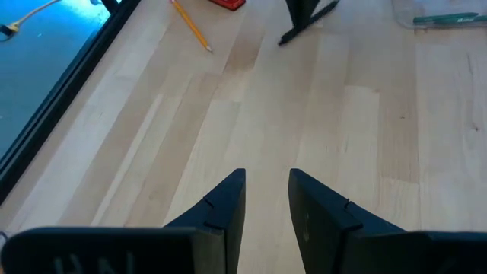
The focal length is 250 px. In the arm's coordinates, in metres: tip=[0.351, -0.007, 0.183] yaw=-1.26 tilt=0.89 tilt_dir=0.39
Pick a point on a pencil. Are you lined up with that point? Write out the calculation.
Pencil: pixel (193, 29)
Where the gripper would land if lowered vertically: (273, 244)
Error right in the picture ~ -0.123 m
Error up in the picture ~ 0.367 m
Picture right, in the arm's axes = (cos(yaw), sin(yaw)) = (cos(-1.26), sin(-1.26)) = (0.306, -0.952)
Picture up, in the arm's axes = (-sin(yaw), cos(yaw)) = (0.952, 0.306)
Move = error right * picture right + error up * picture up = -0.123 * (0.306, -0.952) + 0.367 * (0.952, 0.306) = (0.312, 0.229) m
New position = tip + move = (0.351, -0.007) + (0.312, 0.229) = (0.663, 0.222) m
Distance to move = sqrt(0.312**2 + 0.229**2) = 0.387 m
Lined up (within 0.02 m)? 0.387 >= 0.02, so no
